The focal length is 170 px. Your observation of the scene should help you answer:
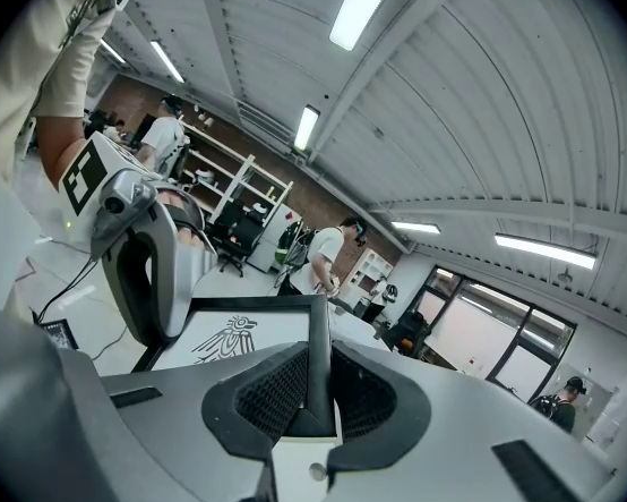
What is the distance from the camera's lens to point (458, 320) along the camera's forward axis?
2.990m

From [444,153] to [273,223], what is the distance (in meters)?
3.276

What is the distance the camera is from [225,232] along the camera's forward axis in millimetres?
3045

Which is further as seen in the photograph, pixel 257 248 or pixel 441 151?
pixel 257 248

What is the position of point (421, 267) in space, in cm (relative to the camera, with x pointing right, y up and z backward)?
(316.3, -47.3, -449.9)

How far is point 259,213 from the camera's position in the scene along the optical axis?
141.55 inches

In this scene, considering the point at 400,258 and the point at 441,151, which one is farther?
the point at 400,258

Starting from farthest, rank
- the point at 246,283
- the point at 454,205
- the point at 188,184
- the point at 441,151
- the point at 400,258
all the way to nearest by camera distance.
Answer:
the point at 400,258 > the point at 188,184 > the point at 246,283 > the point at 454,205 > the point at 441,151

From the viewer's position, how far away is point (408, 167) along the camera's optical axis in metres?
2.263

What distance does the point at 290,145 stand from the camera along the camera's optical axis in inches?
137.80

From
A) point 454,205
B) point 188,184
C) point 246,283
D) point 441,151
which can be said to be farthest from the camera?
point 188,184

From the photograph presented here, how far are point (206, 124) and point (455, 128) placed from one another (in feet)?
15.085

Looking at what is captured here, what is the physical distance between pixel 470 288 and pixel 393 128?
3818mm

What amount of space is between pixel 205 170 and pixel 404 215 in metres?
4.812

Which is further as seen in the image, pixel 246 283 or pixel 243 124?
pixel 243 124

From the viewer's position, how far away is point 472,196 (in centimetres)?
177.2

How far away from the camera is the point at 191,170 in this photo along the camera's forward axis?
3471mm

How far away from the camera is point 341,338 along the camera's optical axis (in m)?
1.258

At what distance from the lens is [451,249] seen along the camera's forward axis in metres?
3.581

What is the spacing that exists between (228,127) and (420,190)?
4716 millimetres

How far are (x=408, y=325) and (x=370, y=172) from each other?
112.02 inches

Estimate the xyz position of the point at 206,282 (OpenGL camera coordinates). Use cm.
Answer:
(-150.0, -43.0, -215.8)

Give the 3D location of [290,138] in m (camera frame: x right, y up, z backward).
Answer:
(-0.491, 2.350, -3.247)
